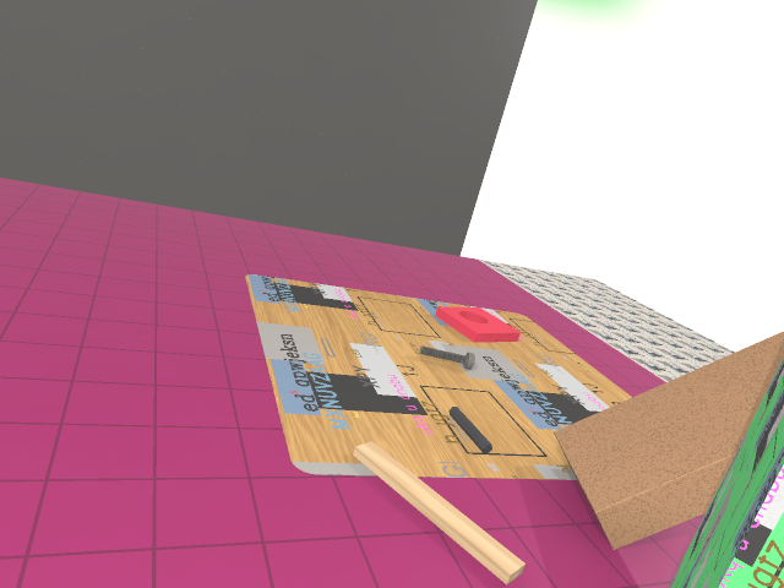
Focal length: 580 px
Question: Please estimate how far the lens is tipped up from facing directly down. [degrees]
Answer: 73

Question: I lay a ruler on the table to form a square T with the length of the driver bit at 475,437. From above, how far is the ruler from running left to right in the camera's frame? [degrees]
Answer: 28

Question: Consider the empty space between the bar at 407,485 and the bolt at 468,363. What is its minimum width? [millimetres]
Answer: 165

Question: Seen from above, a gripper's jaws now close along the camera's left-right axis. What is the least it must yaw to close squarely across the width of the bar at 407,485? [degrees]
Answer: 50

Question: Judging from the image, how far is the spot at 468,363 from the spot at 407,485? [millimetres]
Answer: 204

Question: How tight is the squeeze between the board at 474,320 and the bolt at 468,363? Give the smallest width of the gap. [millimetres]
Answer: 67

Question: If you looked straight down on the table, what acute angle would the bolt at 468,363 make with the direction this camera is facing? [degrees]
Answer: 84

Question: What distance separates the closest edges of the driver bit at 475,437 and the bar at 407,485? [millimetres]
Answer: 71

